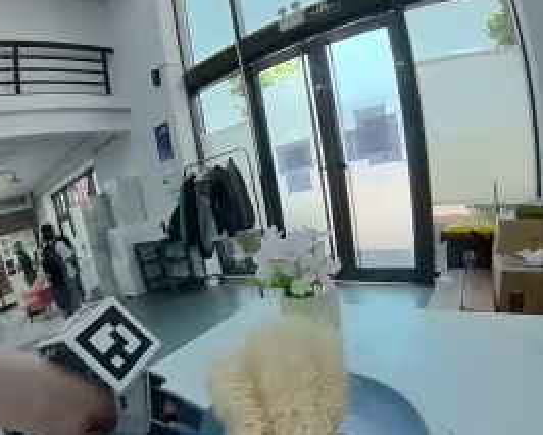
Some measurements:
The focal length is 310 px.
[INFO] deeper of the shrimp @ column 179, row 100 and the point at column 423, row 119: no shrimp in this image
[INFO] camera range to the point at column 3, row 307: 470 cm
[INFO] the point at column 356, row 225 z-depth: 291 cm
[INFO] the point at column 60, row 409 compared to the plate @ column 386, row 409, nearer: the point at column 60, row 409
